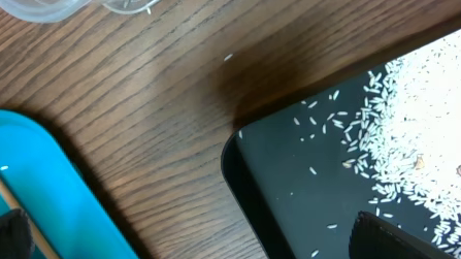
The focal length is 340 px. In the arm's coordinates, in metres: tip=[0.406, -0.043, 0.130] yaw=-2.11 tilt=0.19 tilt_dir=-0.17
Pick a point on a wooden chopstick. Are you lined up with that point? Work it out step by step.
Wooden chopstick: at (43, 246)
Spot straight below the gripper: (203, 106)
Offset right in the picture ≈ -0.126 m
Offset up in the picture ≈ -0.117 m
Picture right, in the arm's axes = (cos(yaw), sin(yaw)) = (cos(-2.11), sin(-2.11)) = (-0.513, -0.858)
Picture up, in the arm's axes = (-sin(yaw), cos(yaw)) = (0.858, -0.513)
Move = offset right · picture right + offset up · picture up = -0.126 · (-0.513, -0.858) + (-0.117) · (0.858, -0.513) = (-0.036, 0.168) m
Goal = tip + move = (0.406, -0.043) + (-0.036, 0.168) = (0.370, 0.125) m
Distance to move = √((-0.036)² + 0.168²) = 0.172 m
Lined up (within 0.02 m)? 0.172 ≥ 0.02, so no
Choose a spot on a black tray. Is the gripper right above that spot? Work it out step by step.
Black tray: at (293, 201)
Spot straight below the gripper: (203, 106)
Offset right in the picture ≈ 0.064 m
Offset up in the picture ≈ -0.066 m
Picture right, in the arm's axes = (cos(yaw), sin(yaw)) = (cos(-2.11), sin(-2.11)) = (-0.513, -0.858)
Picture up, in the arm's axes = (-sin(yaw), cos(yaw)) = (0.858, -0.513)
Move = offset right · picture right + offset up · picture up = 0.064 · (-0.513, -0.858) + (-0.066) · (0.858, -0.513) = (-0.089, -0.021) m
Goal = tip + move = (0.406, -0.043) + (-0.089, -0.021) = (0.317, -0.064) m
Distance to move = √((-0.089)² + (-0.021)²) = 0.091 m
Lined up (within 0.02 m)? 0.091 ≥ 0.02, so no
